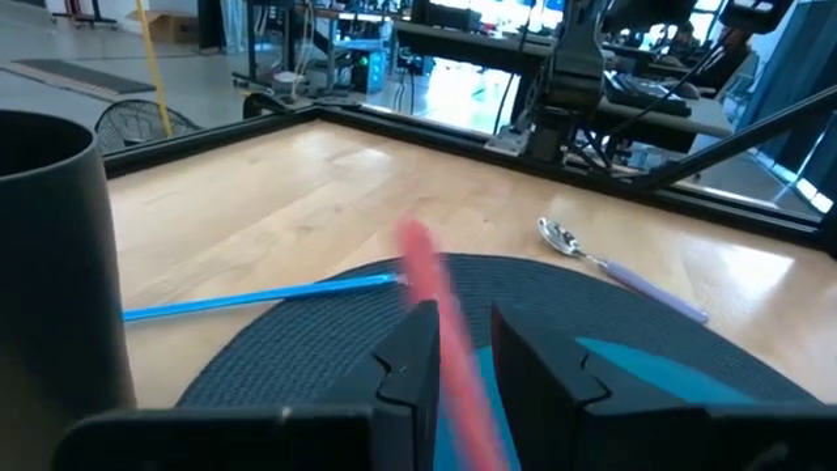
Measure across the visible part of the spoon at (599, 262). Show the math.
Physical span ≈ 15.5 cm
Edges: (538, 225), (697, 321)
Span in the image = √((697 − 538)² + (321 − 225)²) = 186 px
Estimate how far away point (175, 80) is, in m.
4.184
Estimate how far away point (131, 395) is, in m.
0.195
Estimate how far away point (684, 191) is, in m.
0.573
